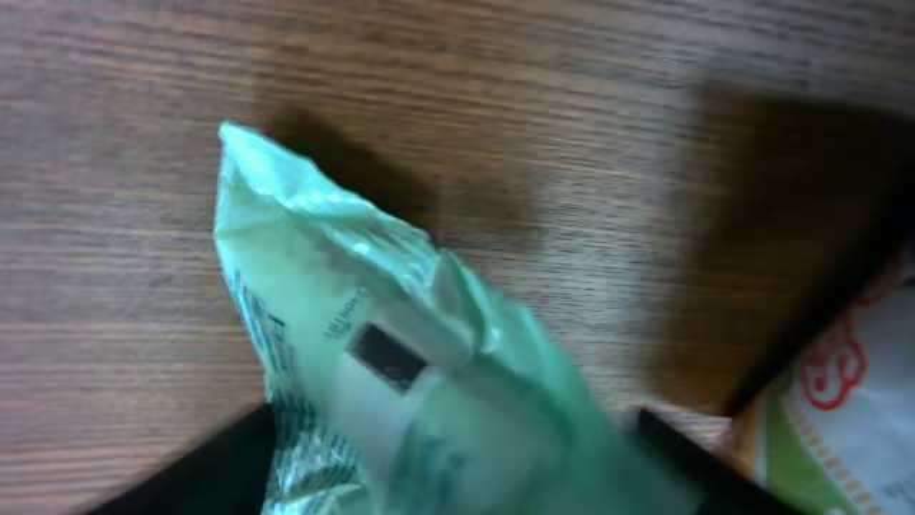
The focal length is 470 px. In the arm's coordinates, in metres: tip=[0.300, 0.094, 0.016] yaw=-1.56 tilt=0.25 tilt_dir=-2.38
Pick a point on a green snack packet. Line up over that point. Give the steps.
Green snack packet: at (443, 419)
Going straight down, the gripper lands at: (434, 334)
Error right in the image ≈ -0.003 m
Error up in the image ≈ 0.019 m, after correcting for the viewing angle (in raw pixels, the point is below the landing spot)
Image right, in the arm's axes = (cos(yaw), sin(yaw)) = (cos(-1.56), sin(-1.56)) = (0.011, -1.000)
Image up, in the arm's axes = (-sin(yaw), cos(yaw)) = (1.000, 0.011)
Move = error right × image right + error up × image up = -0.003 × (0.011, -1.000) + 0.019 × (1.000, 0.011) = (0.019, 0.003) m
New position = tip + move = (0.300, 0.094) + (0.019, 0.003) = (0.319, 0.097) m
Distance to move = √(0.019² + 0.003²) = 0.019 m
Already lined up (within 0.02 m)? 0.019 < 0.02, so yes
